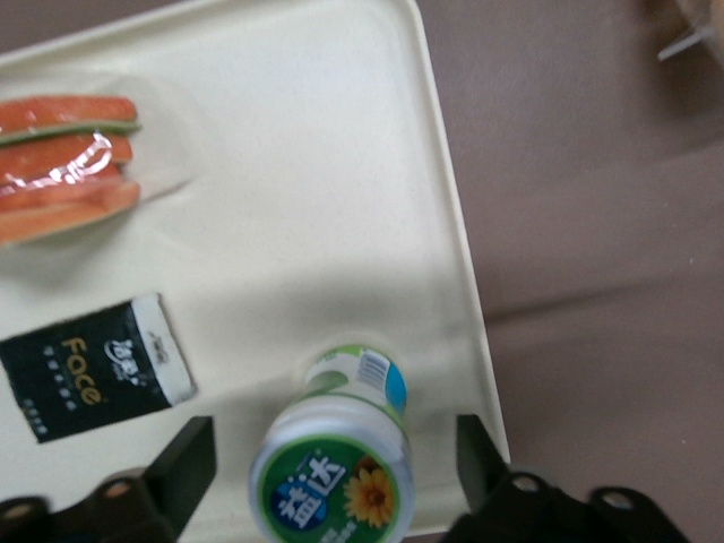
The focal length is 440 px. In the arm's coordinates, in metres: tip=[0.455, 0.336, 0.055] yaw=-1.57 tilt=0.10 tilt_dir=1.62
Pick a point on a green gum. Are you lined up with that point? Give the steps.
Green gum: pixel (333, 475)
Where the gripper would land: (339, 421)
Error right in the picture ~ 0.001 m
Error up in the picture ~ -0.009 m
Picture right, in the arm's axes = (cos(yaw), sin(yaw)) = (cos(-1.57), sin(-1.57)) = (0.001, -1.000)
Picture up, in the arm's axes = (-sin(yaw), cos(yaw)) = (1.000, 0.001)
Move = error right * picture right + error up * picture up = 0.001 * (0.001, -1.000) + (-0.009) * (1.000, 0.001) = (-0.009, -0.001) m
Target = tip + move = (0.455, 0.336) + (-0.009, -0.001) = (0.446, 0.335) m
Distance to move = sqrt((-0.009)**2 + (-0.001)**2) = 0.009 m
Lined up (within 0.02 m)? 0.009 < 0.02, so yes
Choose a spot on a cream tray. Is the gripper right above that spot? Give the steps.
Cream tray: pixel (317, 225)
Where the gripper would land: (339, 421)
Error right in the picture ~ -0.018 m
Error up in the picture ~ 0.068 m
Picture right, in the arm's axes = (cos(yaw), sin(yaw)) = (cos(-1.57), sin(-1.57)) = (0.001, -1.000)
Picture up, in the arm's axes = (-sin(yaw), cos(yaw)) = (1.000, 0.001)
Move = error right * picture right + error up * picture up = -0.018 * (0.001, -1.000) + 0.068 * (1.000, 0.001) = (0.068, 0.018) m
Target = tip + move = (0.455, 0.336) + (0.068, 0.018) = (0.523, 0.354) m
Distance to move = sqrt(0.068**2 + 0.018**2) = 0.070 m
Lined up (within 0.02 m)? 0.070 >= 0.02, so no
